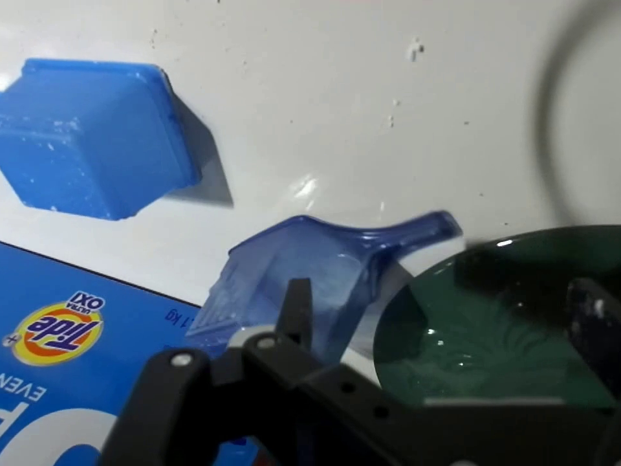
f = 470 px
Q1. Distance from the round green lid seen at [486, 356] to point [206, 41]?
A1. 19.5 centimeters

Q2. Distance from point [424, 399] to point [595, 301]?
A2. 16.5 centimeters

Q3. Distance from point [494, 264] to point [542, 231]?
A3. 2.5 centimeters

